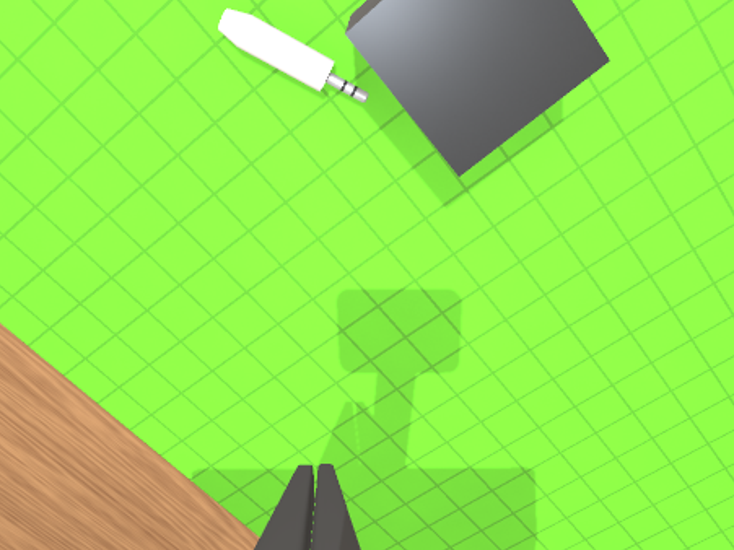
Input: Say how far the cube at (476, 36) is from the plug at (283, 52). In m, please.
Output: 0.064 m
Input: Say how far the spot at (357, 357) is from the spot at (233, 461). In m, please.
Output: 0.075 m
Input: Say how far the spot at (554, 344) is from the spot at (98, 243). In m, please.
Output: 0.173 m
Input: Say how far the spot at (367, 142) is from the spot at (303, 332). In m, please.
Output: 0.078 m
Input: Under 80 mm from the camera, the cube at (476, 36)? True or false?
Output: False
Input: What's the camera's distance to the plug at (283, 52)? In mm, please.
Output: 207 mm
